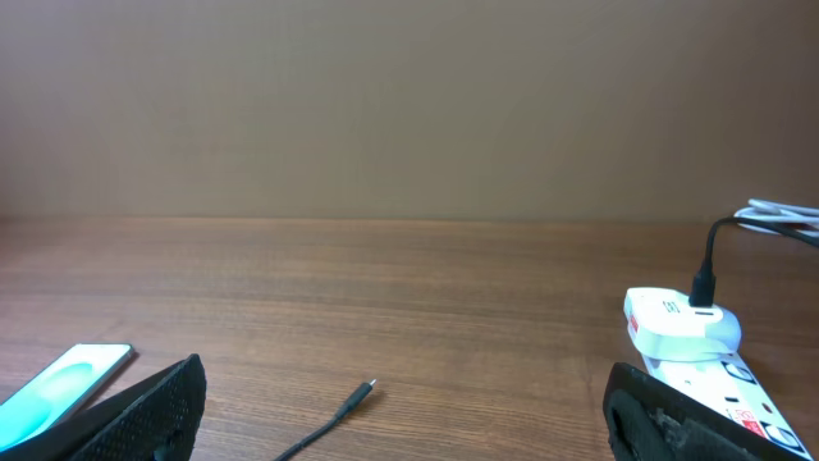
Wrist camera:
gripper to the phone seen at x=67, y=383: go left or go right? Left
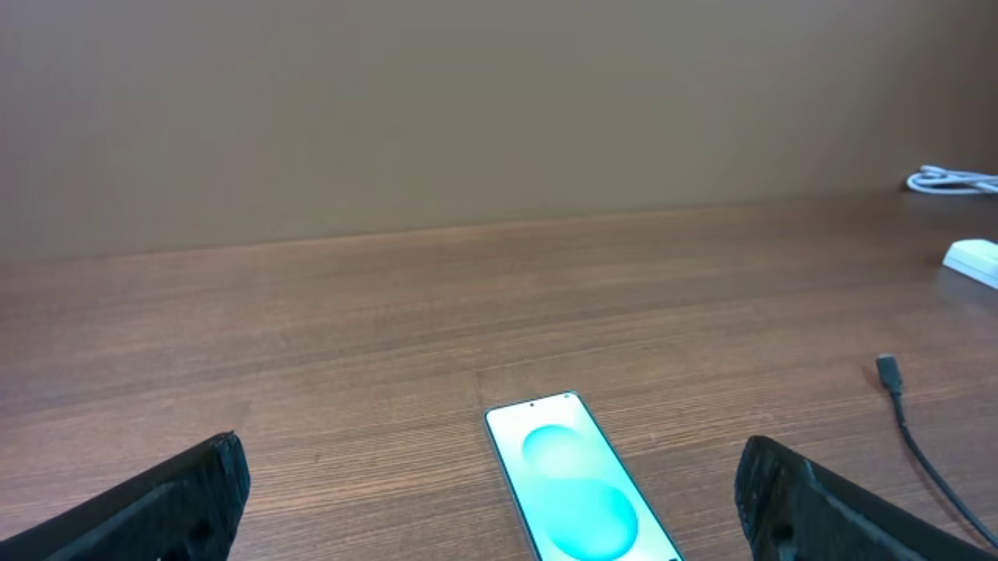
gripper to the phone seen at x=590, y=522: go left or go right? Right
